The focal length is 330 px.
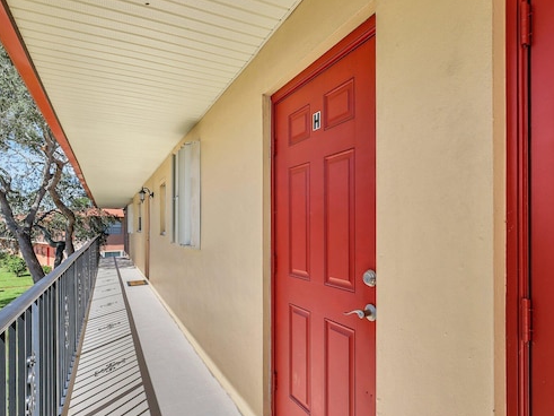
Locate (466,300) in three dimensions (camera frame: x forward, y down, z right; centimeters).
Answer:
(96, 27, 54)

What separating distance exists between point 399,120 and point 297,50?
2.79 feet

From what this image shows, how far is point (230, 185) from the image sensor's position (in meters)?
2.60

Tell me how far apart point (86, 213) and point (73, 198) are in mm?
1715

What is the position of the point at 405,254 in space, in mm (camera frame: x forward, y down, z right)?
(1157, 164, 442)

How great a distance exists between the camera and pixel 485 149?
3.05ft

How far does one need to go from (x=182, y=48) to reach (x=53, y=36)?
0.72 metres

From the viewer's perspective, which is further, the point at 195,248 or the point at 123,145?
the point at 123,145

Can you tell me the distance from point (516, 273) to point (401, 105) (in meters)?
0.64

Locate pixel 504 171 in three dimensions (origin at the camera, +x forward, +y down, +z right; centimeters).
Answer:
(89, -9, 59)

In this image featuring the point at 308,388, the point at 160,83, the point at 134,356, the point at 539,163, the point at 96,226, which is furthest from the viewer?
the point at 96,226

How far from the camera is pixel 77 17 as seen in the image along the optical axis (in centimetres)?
172

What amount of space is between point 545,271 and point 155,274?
6676 mm

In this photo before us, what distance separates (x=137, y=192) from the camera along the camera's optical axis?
9.65 meters

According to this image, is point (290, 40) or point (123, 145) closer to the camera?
point (290, 40)

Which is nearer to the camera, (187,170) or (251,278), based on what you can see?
(251,278)

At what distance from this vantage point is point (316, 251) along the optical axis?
5.63 ft

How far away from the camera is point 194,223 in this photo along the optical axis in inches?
133

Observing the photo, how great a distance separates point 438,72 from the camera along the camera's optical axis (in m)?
1.07

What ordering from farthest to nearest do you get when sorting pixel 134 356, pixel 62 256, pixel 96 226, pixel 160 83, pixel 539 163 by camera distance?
pixel 96 226
pixel 62 256
pixel 134 356
pixel 160 83
pixel 539 163

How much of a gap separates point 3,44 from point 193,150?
5.87 feet

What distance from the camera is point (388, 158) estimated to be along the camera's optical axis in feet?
4.04

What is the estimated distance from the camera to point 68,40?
191 centimetres
